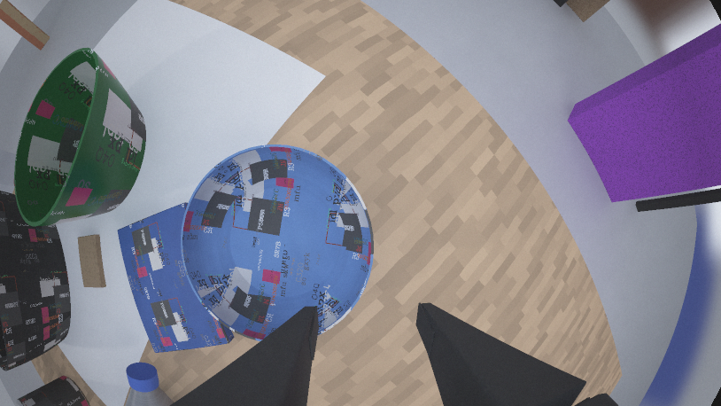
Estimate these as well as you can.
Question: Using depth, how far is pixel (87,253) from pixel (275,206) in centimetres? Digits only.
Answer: 21.9

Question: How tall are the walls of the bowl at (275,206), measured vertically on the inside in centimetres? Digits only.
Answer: 4.1

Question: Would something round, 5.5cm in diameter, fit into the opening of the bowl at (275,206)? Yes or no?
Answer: yes

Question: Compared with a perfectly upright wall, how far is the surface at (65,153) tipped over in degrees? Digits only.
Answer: 13

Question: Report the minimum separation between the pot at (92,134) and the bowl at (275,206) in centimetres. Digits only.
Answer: 8.5

